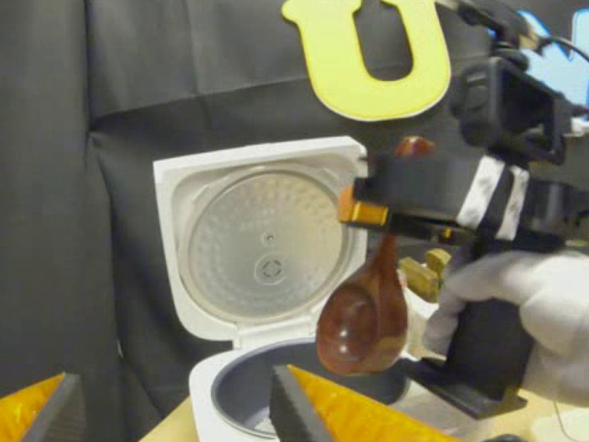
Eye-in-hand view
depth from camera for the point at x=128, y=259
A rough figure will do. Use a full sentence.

Relative to the camera, the point at x=128, y=259 sits at a depth of 997 mm.

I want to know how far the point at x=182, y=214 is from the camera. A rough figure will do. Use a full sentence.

From the lens, the point at x=182, y=214 is about 461 mm away.

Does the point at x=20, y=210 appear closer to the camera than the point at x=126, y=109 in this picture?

yes

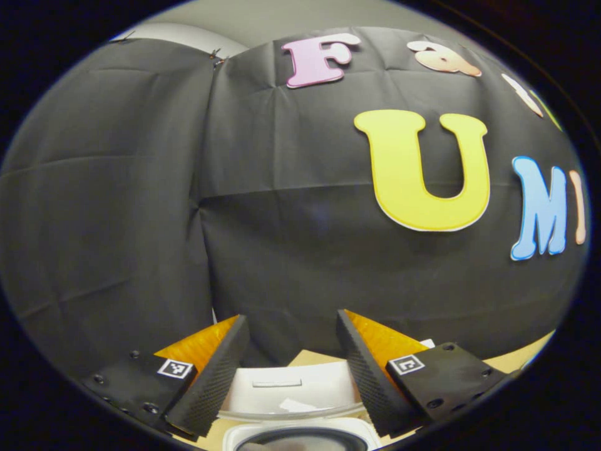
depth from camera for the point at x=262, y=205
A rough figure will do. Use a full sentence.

Relative to the camera, the point at x=262, y=205 sits at a depth of 554 mm.

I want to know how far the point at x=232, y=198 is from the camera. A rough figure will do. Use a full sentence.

From the lens, the point at x=232, y=198 is about 580 mm away.

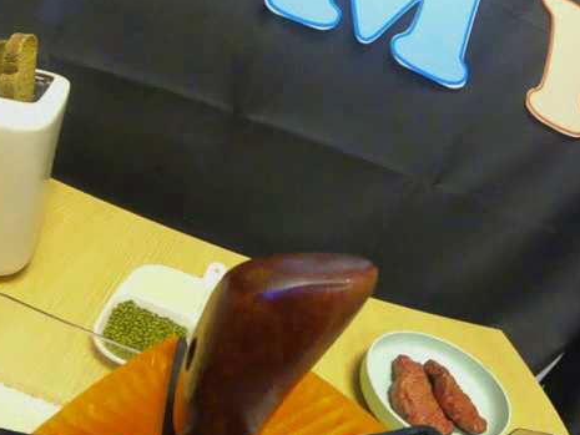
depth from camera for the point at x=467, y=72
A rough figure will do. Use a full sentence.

Relative to the camera, the point at x=467, y=72 sits at a depth of 559 mm.

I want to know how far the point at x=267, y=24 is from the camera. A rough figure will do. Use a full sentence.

From the lens, the point at x=267, y=24 is about 483 mm away.

